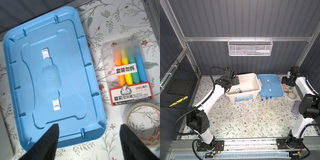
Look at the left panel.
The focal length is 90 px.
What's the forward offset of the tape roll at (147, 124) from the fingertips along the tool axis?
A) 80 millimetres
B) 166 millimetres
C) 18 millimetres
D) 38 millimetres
A) 80 millimetres
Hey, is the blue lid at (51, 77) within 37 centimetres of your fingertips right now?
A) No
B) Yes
B) Yes
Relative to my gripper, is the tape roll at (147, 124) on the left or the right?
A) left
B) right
B) right
